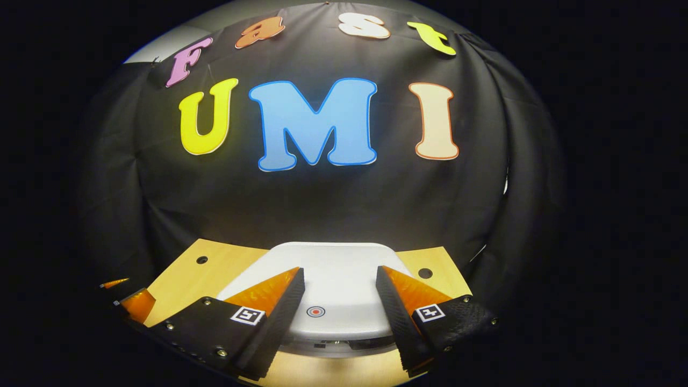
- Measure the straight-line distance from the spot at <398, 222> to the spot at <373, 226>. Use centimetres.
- 8.4 cm
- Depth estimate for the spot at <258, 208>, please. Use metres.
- 0.492 m
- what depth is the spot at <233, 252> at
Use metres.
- 0.510 m
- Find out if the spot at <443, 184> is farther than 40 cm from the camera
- yes
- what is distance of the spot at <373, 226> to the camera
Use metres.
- 0.539 m
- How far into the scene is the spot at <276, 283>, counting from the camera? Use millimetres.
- 112 mm
